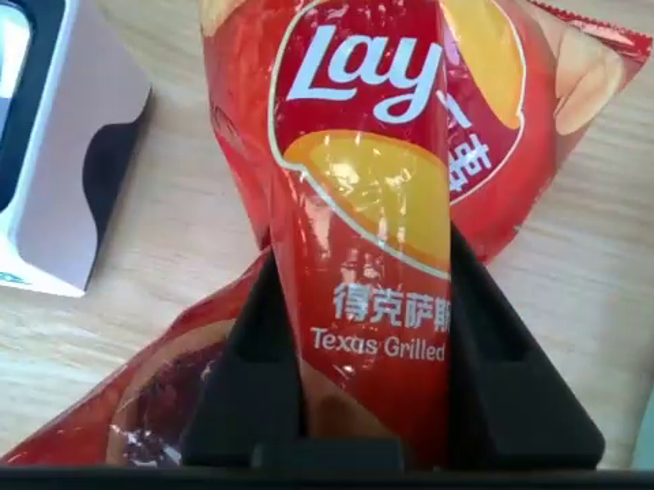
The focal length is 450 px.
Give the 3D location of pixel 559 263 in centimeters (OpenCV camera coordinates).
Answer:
(11.3, 0.9, 21.5)

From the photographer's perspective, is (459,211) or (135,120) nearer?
(459,211)

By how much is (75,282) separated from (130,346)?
0.036 m

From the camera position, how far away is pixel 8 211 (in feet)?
0.487

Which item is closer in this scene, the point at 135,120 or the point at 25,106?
the point at 25,106

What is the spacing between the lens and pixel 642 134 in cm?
23.7

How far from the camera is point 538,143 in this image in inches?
5.10

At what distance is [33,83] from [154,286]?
0.093m

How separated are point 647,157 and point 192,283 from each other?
0.800 ft

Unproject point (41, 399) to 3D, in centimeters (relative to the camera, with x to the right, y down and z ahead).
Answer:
(-12.3, 6.6, 19.1)

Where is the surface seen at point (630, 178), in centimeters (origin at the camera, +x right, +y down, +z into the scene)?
(15.9, -3.5, 22.9)

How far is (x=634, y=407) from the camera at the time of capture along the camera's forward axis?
193 millimetres

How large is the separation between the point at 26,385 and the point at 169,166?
116 millimetres

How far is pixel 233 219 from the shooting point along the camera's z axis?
0.704ft

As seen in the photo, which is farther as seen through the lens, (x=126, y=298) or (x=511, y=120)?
(x=126, y=298)

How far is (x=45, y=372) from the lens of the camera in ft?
0.637

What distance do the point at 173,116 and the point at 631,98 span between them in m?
0.249

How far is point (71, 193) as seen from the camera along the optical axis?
17.6 cm

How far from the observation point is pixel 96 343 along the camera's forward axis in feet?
0.648

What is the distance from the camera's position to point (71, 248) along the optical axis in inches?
7.14
